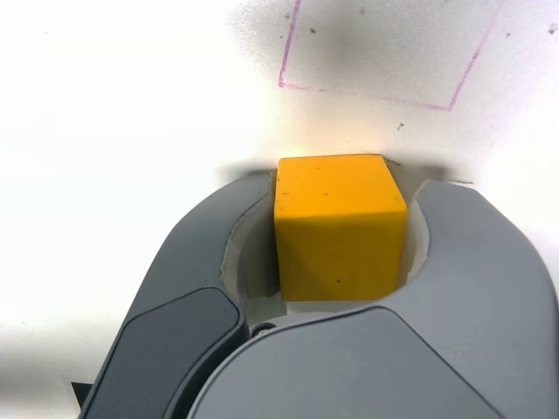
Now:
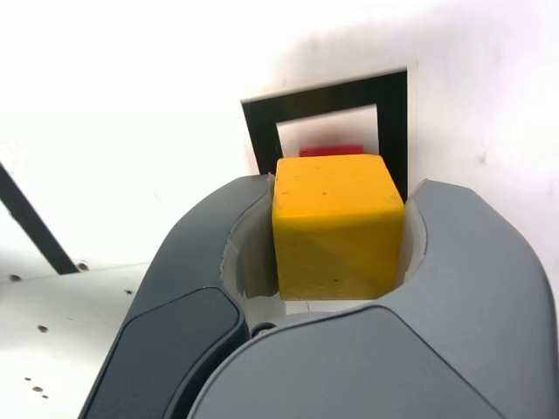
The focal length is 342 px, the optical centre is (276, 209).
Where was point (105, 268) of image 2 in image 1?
out of view
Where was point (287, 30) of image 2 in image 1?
hidden
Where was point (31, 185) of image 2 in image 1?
out of view
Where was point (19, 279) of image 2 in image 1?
out of view
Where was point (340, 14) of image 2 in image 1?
hidden
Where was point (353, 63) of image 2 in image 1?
hidden
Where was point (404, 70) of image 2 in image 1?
hidden
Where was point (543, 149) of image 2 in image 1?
out of view
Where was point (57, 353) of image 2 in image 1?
out of view
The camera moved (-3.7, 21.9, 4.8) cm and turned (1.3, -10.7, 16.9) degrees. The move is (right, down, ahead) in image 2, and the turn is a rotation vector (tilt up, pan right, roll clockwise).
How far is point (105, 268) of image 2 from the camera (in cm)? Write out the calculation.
Match in image 1: out of view, so can't triangulate
Estimated depth: about 28.0 cm
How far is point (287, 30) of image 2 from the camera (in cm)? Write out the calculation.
Match in image 1: hidden, so can't triangulate
Estimated depth: about 18.2 cm
